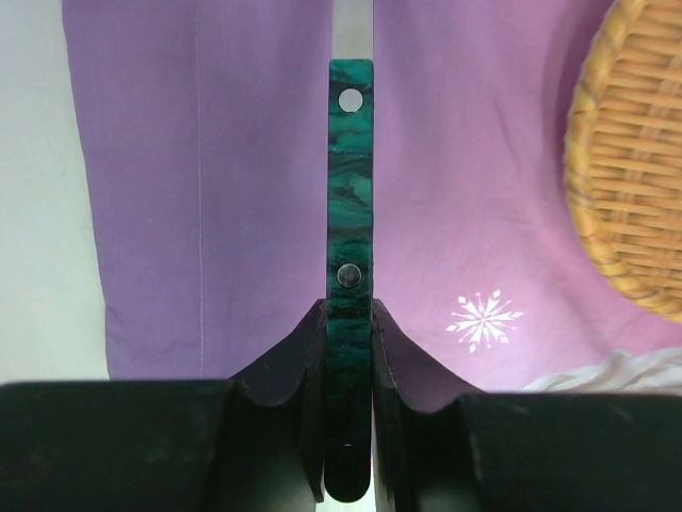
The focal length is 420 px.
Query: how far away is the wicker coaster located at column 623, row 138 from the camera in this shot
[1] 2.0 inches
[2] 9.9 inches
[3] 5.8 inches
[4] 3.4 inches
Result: [3] 5.8 inches
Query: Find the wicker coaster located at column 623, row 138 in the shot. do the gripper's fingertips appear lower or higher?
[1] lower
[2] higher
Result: [1] lower
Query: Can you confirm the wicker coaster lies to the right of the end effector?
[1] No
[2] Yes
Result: [2] Yes
